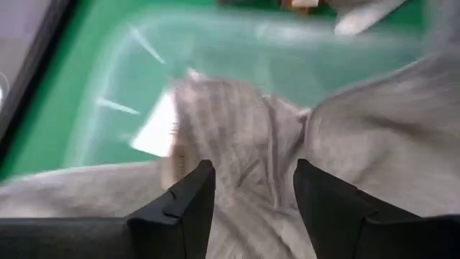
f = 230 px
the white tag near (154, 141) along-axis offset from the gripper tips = 0.148 m.
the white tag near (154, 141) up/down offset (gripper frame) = Down 0.046 m.
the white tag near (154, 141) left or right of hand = Left.
